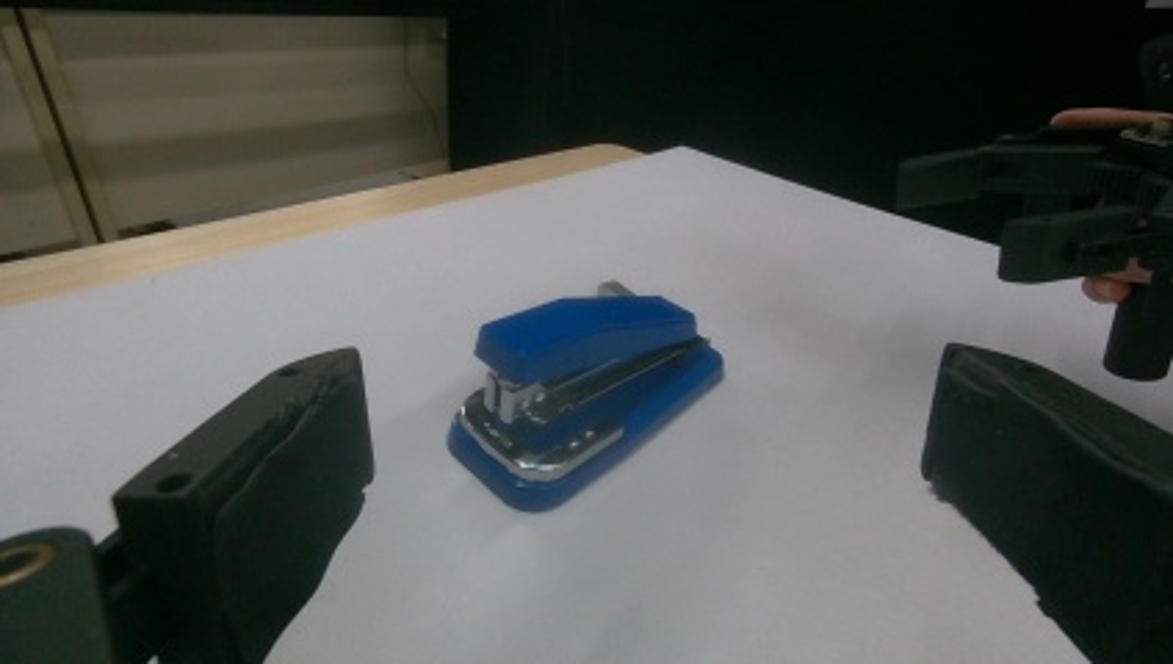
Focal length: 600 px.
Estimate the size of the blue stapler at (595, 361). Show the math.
True span ≈ 11.3 cm
Endpoints: (461, 459), (673, 305)
Apparent span = √((673 - 461)² + (459 - 305)²) = 262 px
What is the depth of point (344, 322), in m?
0.300
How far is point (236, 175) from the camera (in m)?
1.396
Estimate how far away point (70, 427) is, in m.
0.223
